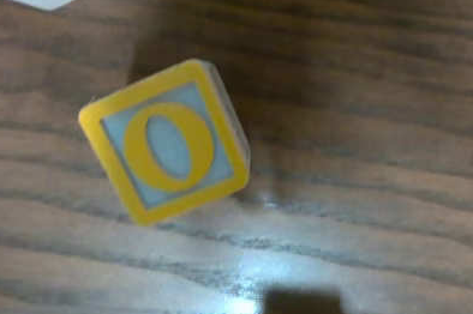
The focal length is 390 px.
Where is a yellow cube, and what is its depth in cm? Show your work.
Pixel: (162, 128)
Endpoints: (141, 80), (196, 205)
Span in the image = sqrt((196 - 141)^2 + (205 - 80)^2) = 137 px
Actual span: about 2.9 cm
Depth = focal length * actual span / span in the image = 390 * 2.9 / 137 = 8.3 cm
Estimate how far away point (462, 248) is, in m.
0.129
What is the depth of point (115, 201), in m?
0.121
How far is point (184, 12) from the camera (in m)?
0.105
